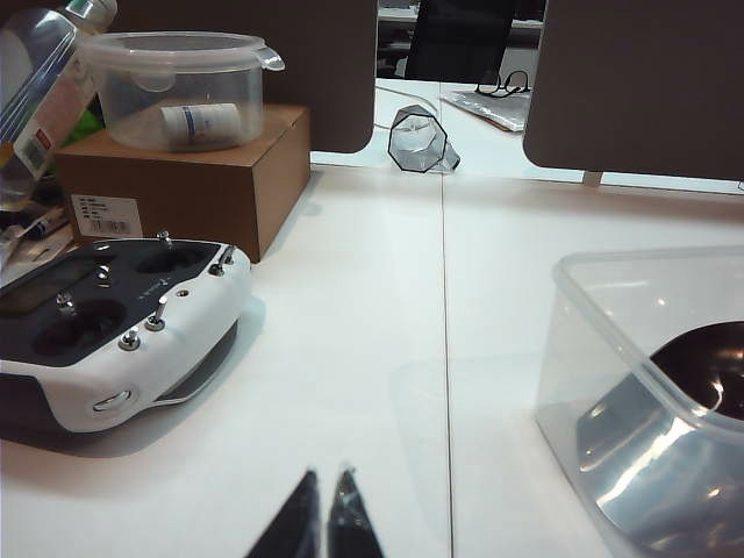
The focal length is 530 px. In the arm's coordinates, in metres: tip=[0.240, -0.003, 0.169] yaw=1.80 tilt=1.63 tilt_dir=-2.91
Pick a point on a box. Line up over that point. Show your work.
Box: at (234, 197)
Where the gripper would land: below the picture
Gap right in the picture ≈ -0.118 m
Gap up in the picture ≈ 0.373 m
Picture right, in the arm's axes = (cos(yaw), sin(yaw)) = (cos(1.80), sin(1.80)) = (-0.227, 0.974)
Picture up, in the arm's axes = (-sin(yaw), cos(yaw)) = (-0.974, -0.227)
Move = gap right × picture right + gap up × picture up = -0.118 × (-0.227, 0.974) + 0.373 × (-0.974, -0.227) = (-0.337, -0.200) m
Goal = tip + move = (0.240, -0.003) + (-0.337, -0.200) = (-0.097, -0.203) m
Length of the move = √((-0.337)² + (-0.200)²) = 0.392 m
Lined up already (within 0.02 m)? 0.392 ≥ 0.02, so no
